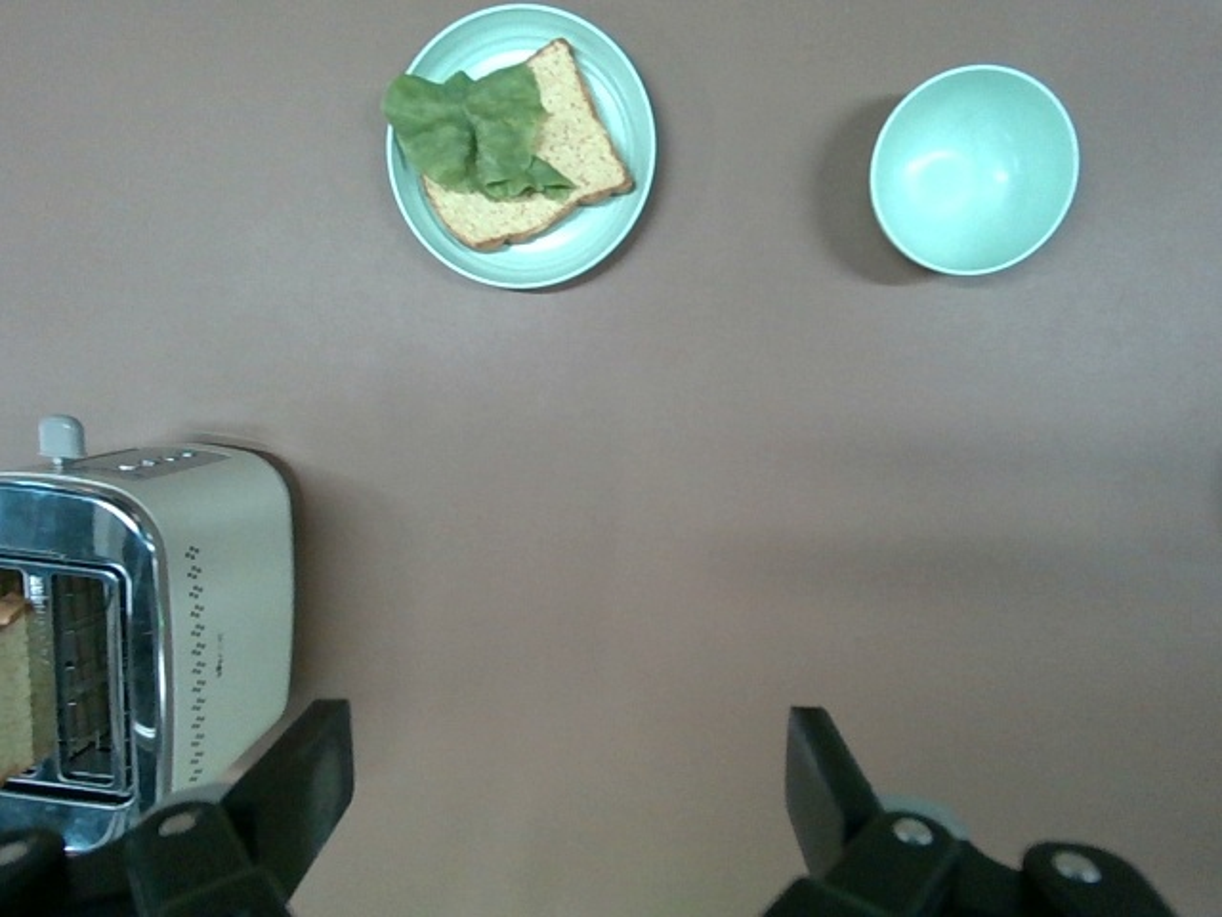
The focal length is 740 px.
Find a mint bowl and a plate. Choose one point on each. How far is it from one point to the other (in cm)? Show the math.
Mint bowl: at (974, 169), depth ≈ 53.5 cm
Plate: at (596, 234), depth ≈ 56.1 cm
Difference in the image plane ≈ 27.9 cm
Depth difference = 56.1 − 53.5 = 2.6 cm
Straight-line distance = √(difference in the image plane² + depth difference²) = √(27.9² + 2.6²) = 28.0 cm
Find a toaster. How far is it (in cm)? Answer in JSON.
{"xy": [144, 612], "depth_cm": 45.0}
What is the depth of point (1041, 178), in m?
0.511
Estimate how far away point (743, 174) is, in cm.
55.4
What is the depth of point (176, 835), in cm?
10.2
